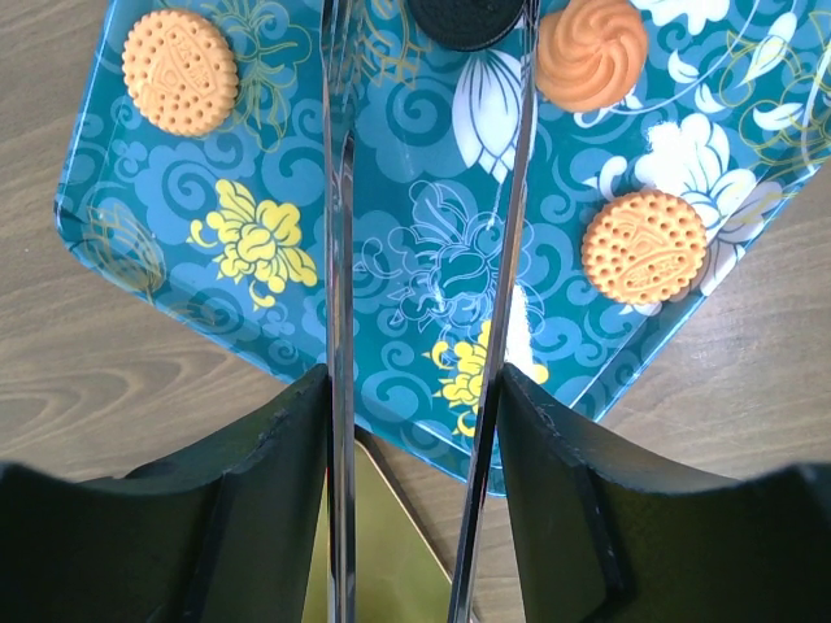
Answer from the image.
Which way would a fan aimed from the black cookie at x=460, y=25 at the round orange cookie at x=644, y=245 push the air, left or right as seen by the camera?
right
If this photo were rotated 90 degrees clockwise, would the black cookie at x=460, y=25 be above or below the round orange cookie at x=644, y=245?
above
